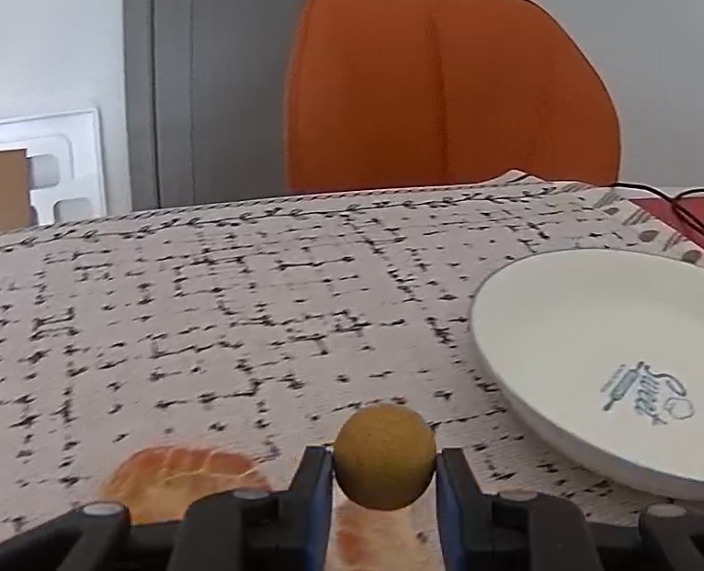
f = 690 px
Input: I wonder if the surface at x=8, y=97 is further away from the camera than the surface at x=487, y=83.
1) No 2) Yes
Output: 2
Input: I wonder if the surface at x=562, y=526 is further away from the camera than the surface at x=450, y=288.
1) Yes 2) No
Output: 2
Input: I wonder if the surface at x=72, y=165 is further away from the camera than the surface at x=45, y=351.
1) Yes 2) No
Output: 1
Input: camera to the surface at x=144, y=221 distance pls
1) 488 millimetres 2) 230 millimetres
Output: 1
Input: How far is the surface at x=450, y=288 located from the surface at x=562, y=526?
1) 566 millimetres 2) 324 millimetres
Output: 2
